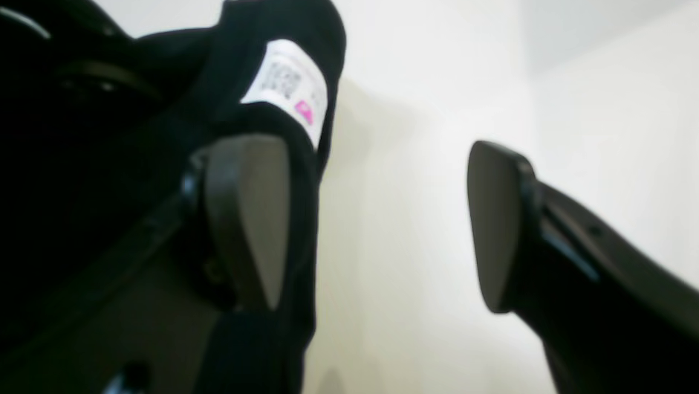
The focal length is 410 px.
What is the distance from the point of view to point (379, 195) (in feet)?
0.718

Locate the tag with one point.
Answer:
(286,87)

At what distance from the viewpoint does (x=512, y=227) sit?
0.266 feet

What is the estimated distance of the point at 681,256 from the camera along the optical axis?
0.222m

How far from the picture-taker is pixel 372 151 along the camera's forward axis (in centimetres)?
22.6

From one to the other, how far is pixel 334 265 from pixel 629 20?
265mm

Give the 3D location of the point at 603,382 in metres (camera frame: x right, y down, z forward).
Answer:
(0.042, 0.031, 0.064)

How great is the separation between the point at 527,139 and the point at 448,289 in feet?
0.338

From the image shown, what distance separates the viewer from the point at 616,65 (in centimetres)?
25.9

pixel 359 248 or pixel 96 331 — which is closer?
pixel 96 331

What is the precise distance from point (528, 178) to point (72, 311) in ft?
0.260

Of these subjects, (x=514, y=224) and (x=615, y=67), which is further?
(x=615, y=67)

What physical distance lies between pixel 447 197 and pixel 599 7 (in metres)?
0.187

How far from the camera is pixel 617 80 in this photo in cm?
25.5

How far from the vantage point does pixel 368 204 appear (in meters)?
0.217

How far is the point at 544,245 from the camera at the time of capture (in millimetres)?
75

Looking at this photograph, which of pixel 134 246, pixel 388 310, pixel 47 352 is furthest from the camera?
pixel 388 310

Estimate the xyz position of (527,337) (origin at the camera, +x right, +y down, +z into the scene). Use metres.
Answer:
(0.092, 0.072, 0.203)
